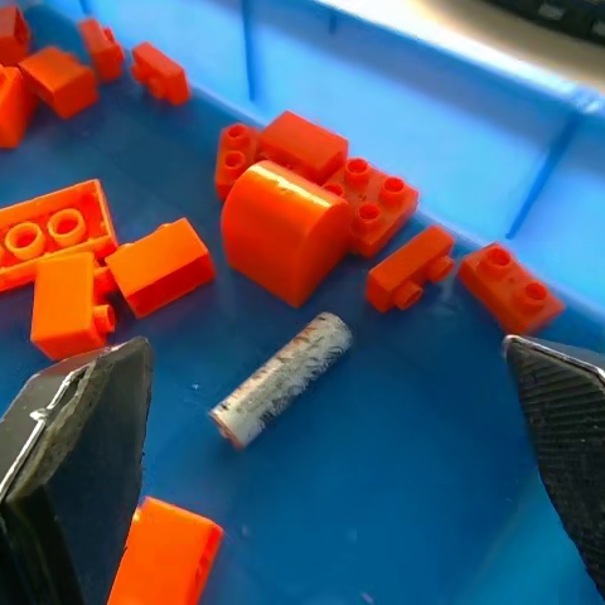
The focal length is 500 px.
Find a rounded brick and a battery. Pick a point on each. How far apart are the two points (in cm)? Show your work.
Rounded brick: at (282, 232), depth ≈ 14.8 cm
Battery: at (279, 380), depth ≈ 14.4 cm
Gap in the image plane ≈ 4.3 cm
Depth gap = 14.8 - 14.4 = 0.4 cm
Distance = sqrt(gap in the image plane^2 + depth gap^2) = sqrt(4.3^2 + 0.4^2) = 4.3 cm
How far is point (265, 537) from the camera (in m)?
0.130
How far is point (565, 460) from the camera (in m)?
0.078
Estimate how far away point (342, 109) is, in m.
0.176
